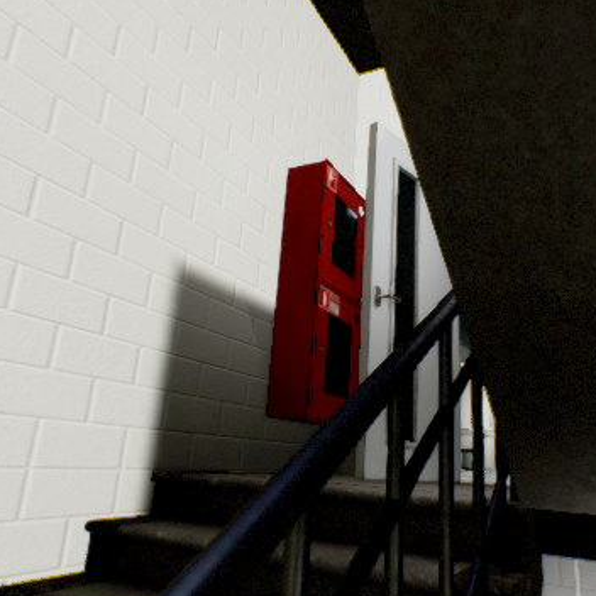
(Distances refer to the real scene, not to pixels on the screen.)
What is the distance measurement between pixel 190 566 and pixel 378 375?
430 millimetres

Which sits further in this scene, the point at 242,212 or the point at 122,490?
the point at 242,212

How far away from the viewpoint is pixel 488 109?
0.78m

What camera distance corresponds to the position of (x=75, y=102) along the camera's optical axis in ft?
7.03

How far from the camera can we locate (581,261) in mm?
908

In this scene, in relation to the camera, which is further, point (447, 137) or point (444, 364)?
point (444, 364)

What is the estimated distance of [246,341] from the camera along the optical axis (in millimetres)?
3005

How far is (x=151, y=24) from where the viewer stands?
2543 millimetres

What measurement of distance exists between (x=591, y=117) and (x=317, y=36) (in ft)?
12.4

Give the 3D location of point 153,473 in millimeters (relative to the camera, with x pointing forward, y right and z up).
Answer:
(2336, -610, -742)

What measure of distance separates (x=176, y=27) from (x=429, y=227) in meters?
1.91

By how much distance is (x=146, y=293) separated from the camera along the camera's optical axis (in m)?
2.39

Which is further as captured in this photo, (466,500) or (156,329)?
(156,329)

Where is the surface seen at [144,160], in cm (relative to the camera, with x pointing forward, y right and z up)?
(244, -68, 62)

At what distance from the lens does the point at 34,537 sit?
187 cm

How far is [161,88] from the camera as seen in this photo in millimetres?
2571

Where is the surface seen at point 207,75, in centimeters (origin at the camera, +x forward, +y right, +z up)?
(288, -48, 118)

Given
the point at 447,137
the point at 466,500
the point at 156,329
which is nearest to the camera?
the point at 447,137

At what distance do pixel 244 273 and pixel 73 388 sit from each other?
4.02 feet

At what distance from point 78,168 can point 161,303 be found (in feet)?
2.20

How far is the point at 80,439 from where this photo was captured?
80.9 inches

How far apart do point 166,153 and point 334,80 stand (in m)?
2.23

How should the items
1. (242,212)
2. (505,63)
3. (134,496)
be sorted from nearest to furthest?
(505,63) → (134,496) → (242,212)
